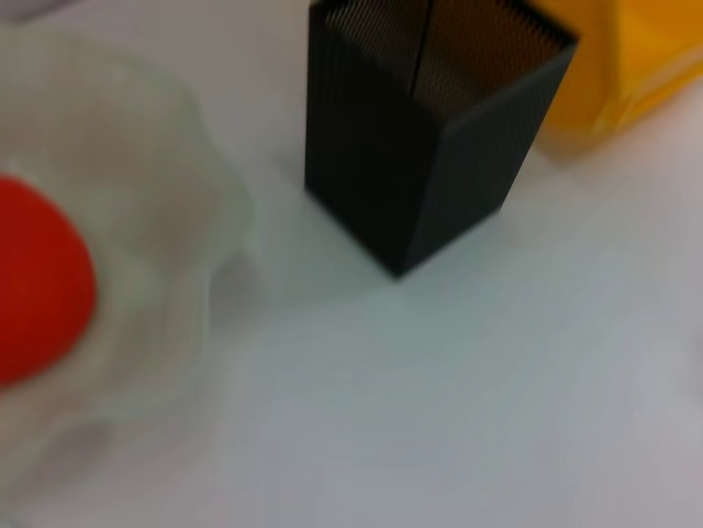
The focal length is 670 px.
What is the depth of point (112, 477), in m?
0.254
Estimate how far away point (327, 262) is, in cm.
30.9
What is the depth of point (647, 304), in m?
0.310
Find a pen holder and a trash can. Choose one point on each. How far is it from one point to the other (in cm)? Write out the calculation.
Pen holder: at (438, 132), depth ≈ 22.3 cm
Trash can: at (644, 56), depth ≈ 30.8 cm
Difference across the image ≈ 11.7 cm
Depth difference = 30.8 - 22.3 = 8.5 cm
Straight-line distance = √(difference across the image² + depth difference²) = √(11.7² + 8.5²) = 14.5 cm
